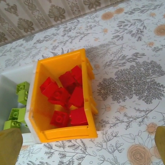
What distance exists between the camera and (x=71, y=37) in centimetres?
44.7

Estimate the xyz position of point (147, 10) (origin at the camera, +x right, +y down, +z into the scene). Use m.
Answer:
(0.193, -0.212, 0.387)

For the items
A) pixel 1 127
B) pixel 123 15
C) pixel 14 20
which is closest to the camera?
pixel 1 127

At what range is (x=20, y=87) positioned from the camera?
381 mm

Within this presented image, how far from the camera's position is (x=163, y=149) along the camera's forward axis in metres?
0.083

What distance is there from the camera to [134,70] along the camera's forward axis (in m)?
0.313

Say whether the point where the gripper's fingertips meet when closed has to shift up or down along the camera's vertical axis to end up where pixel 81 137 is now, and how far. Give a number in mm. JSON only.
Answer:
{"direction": "down", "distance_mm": 68}

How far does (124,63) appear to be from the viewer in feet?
1.091

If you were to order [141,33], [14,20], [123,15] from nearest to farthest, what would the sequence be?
[141,33] → [123,15] → [14,20]

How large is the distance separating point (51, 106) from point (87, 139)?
0.375 feet

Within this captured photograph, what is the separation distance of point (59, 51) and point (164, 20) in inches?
12.42

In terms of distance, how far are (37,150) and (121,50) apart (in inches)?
12.53

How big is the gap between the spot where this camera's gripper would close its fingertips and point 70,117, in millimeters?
190

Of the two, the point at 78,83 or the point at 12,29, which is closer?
the point at 78,83

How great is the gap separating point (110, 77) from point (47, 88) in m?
0.151

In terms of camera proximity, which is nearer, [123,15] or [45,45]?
[123,15]

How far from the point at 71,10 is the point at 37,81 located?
1.115ft

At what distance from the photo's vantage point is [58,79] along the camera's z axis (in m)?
0.366

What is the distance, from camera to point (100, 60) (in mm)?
362

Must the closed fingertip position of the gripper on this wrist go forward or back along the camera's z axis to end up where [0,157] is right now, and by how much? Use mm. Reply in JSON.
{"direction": "back", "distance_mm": 19}

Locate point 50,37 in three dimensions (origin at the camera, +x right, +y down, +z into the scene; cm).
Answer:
(-11.4, -16.0, 48.6)

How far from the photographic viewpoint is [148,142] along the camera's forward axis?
238mm

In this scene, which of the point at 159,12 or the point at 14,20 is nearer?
the point at 159,12

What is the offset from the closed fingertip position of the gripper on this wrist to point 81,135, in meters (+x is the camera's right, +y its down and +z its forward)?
(-0.007, 0.065, 0.160)

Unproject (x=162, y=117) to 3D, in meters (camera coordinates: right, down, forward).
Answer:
(0.151, 0.066, 0.248)

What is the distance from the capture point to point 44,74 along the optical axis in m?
0.321

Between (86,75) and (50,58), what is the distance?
0.105 metres
